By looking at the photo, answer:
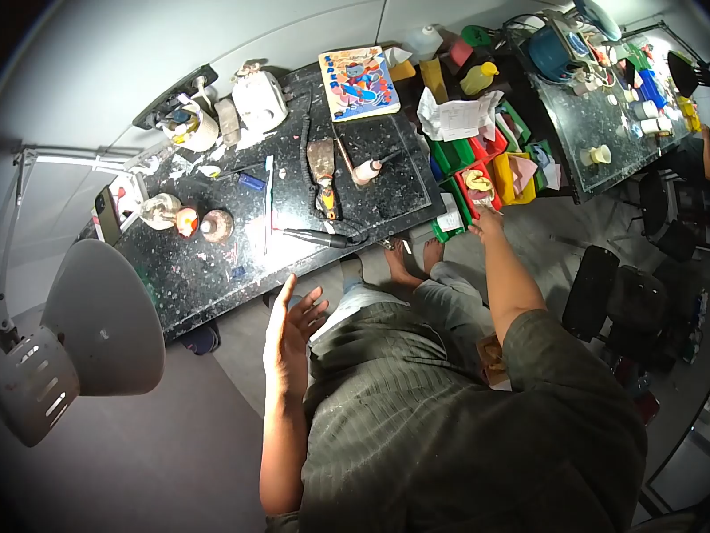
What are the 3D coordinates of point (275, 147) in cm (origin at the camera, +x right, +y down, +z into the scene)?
(-19.0, -28.0, 58.1)

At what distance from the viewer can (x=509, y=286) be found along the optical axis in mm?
433

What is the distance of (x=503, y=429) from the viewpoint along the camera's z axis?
0.185m

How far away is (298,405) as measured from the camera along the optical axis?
1.100 ft

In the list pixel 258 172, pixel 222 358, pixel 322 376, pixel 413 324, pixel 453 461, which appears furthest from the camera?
pixel 222 358

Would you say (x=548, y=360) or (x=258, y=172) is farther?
(x=258, y=172)

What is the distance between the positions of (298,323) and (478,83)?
0.767m

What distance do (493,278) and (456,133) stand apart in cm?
42.8

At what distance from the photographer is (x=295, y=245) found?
2.044 feet

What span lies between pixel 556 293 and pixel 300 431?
5.961ft

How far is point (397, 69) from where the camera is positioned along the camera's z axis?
2.021 ft

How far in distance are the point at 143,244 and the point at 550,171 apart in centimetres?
123.7

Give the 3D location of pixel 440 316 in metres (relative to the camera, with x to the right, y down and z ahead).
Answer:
(0.288, 0.169, 0.879)

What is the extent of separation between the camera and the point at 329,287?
1.319 meters

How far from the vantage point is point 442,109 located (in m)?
0.573

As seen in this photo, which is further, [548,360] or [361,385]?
[361,385]

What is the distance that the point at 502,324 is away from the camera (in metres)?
0.397

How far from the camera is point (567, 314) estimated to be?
3.330ft

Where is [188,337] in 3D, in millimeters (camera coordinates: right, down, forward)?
(-767, 309, 1053)

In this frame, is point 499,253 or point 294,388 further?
point 499,253

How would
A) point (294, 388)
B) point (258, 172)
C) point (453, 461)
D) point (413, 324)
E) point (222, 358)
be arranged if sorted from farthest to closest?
1. point (222, 358)
2. point (258, 172)
3. point (413, 324)
4. point (294, 388)
5. point (453, 461)

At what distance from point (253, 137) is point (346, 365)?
0.542 meters

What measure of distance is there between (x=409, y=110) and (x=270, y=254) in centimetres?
56.5
